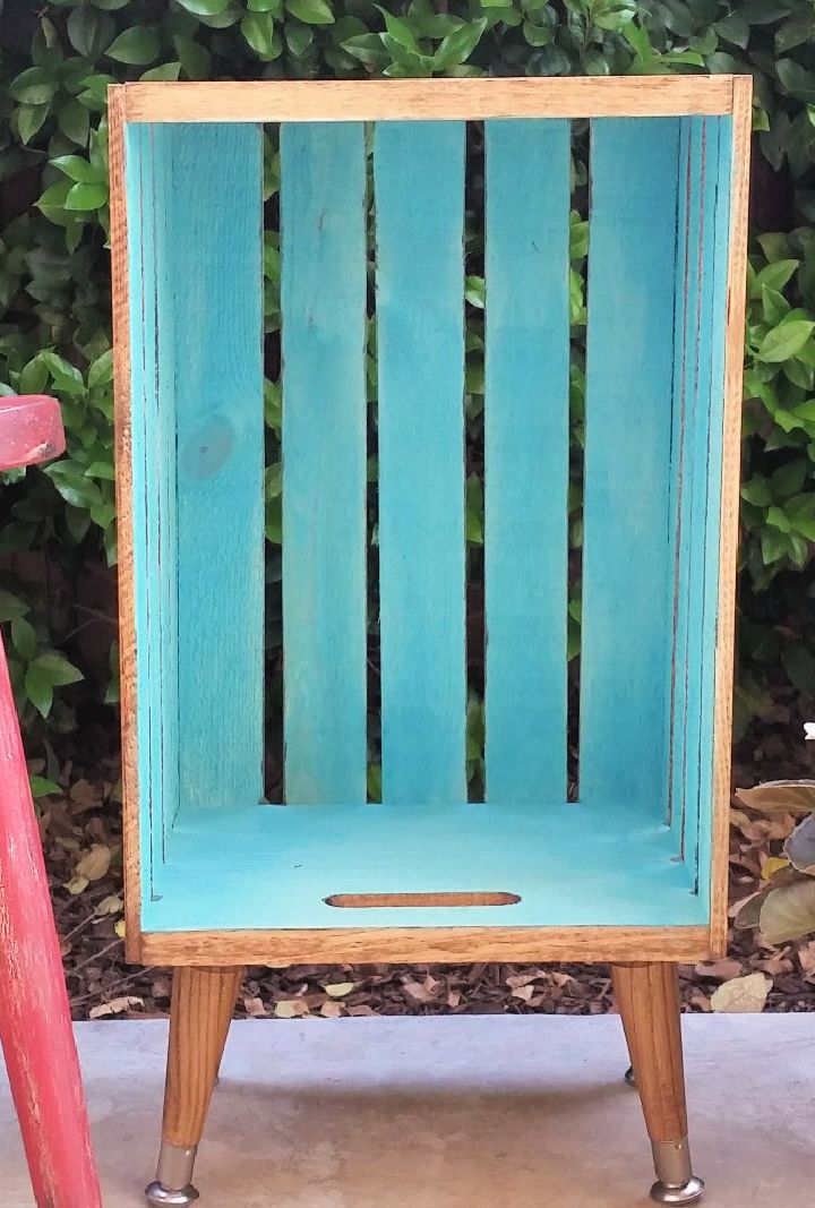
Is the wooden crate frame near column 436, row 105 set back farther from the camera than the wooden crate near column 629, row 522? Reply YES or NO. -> NO
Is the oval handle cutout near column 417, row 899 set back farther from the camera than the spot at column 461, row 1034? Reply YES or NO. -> NO
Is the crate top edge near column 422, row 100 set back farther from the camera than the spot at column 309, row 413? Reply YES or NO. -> NO
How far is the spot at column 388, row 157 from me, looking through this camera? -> 128.5 cm
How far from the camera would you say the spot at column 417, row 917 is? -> 115.0 cm
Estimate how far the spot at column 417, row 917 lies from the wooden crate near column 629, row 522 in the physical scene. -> 29.4 cm
